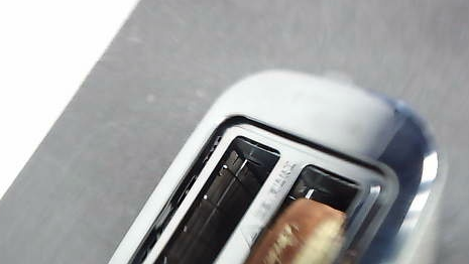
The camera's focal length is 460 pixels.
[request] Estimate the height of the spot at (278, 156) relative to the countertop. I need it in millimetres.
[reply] Its height is 178 millimeters.
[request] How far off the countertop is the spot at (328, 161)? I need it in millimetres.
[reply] It's 182 millimeters up.
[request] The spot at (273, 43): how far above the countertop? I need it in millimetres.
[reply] It's 0 millimeters up.
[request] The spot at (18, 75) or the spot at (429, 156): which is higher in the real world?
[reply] The spot at (429, 156) is higher.
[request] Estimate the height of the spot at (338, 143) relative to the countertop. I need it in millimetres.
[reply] Its height is 184 millimeters.
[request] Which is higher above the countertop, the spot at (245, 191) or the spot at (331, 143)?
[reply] It's the spot at (331, 143).
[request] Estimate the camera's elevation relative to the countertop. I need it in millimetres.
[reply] It's 433 millimeters up.
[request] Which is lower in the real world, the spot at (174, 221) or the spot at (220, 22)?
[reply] The spot at (220, 22) is lower.
